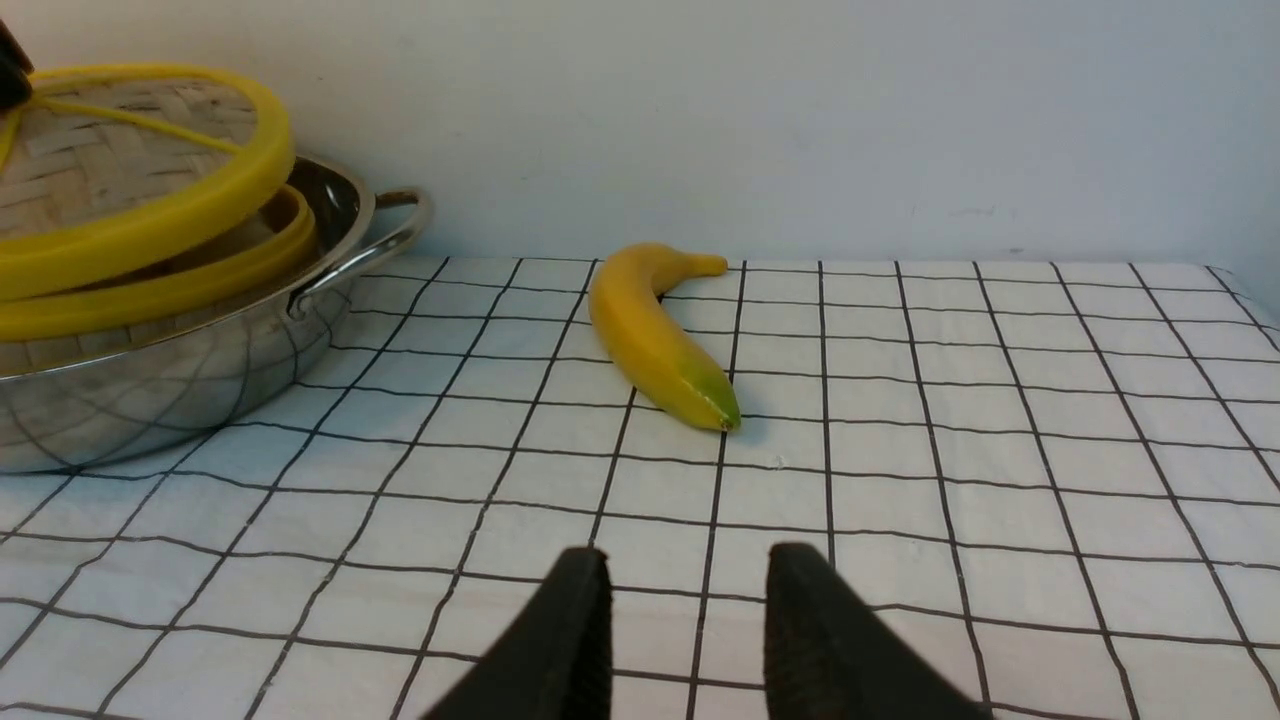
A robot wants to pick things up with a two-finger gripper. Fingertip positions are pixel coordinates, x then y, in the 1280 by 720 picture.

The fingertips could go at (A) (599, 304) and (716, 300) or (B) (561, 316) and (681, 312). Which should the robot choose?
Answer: B

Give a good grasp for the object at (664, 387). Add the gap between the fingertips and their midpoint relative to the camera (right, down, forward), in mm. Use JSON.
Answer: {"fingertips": [[556, 322], [691, 325]], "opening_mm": 76, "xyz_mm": [-20, -30, 510]}

